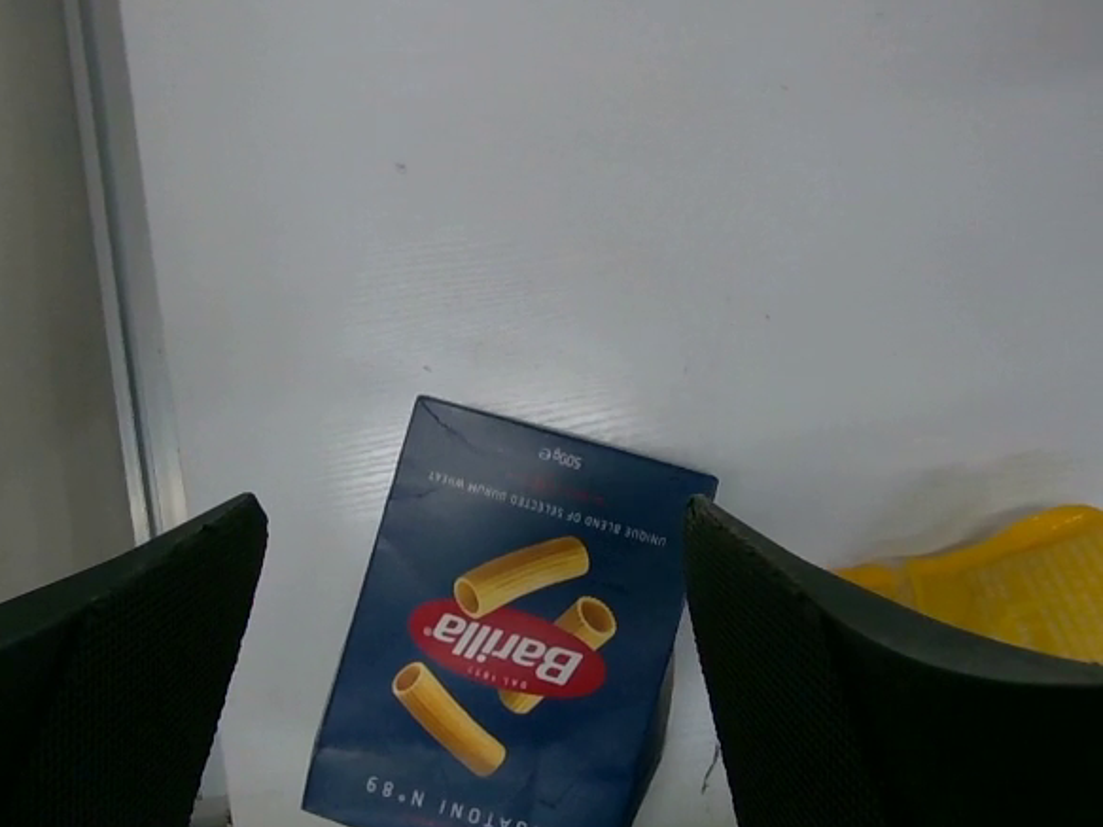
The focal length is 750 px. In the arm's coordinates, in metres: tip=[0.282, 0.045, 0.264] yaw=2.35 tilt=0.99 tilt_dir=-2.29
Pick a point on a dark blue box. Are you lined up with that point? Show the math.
Dark blue box: pixel (507, 663)
Where the gripper would land if it went straight down: (529, 505)
Gap right in the image ≈ -0.009 m
Gap up in the image ≈ -0.068 m
Image right, in the arm's axes = (cos(yaw), sin(yaw)) = (cos(2.35), sin(2.35)) = (-0.703, 0.711)
Image up, in the arm's axes = (-sin(yaw), cos(yaw)) = (-0.711, -0.703)
Move = gap right * image right + gap up * image up = -0.009 * (-0.703, 0.711) + (-0.068) * (-0.711, -0.703) = (0.055, 0.041) m
Target = tip + move = (0.282, 0.045) + (0.055, 0.041) = (0.337, 0.086) m
Distance to move = sqrt(0.055^2 + 0.041^2) = 0.069 m
Lined up (within 0.02 m)? 0.069 >= 0.02, so no
